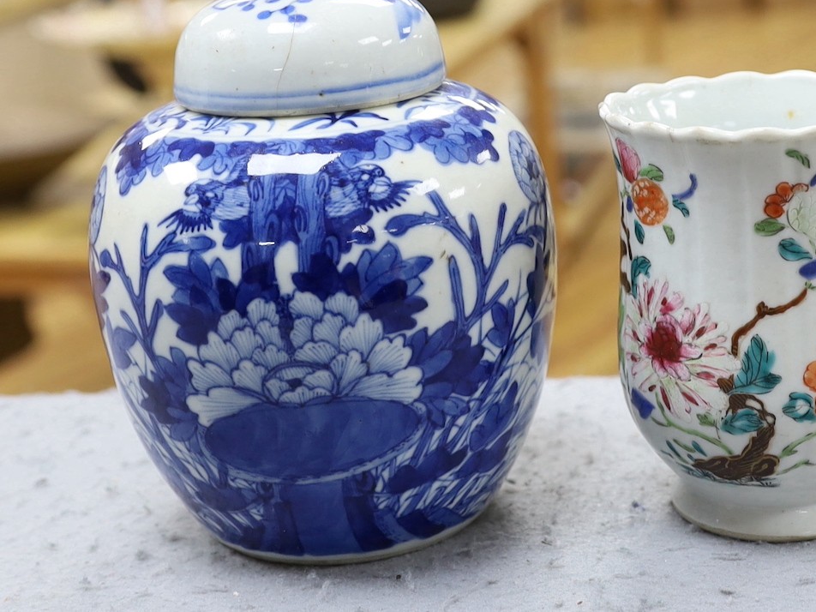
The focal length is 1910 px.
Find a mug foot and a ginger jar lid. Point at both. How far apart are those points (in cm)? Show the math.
Mug foot: pixel (771, 519), depth ~ 62.3 cm
Ginger jar lid: pixel (308, 51), depth ~ 58.2 cm
Gap in the image plane ~ 20.8 cm
Depth gap = 62.3 - 58.2 = 4.1 cm
Straight-line distance = sqrt(gap in the image plane**2 + depth gap**2) = sqrt(20.8**2 + 4.1**2) = 21.2 cm
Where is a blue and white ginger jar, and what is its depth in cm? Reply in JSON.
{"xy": [323, 279], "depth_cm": 56.6}
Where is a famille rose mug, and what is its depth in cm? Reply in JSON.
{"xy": [771, 290], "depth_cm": 58.4}
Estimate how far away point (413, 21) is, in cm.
60.3
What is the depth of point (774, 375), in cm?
58.9
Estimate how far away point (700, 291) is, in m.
0.591
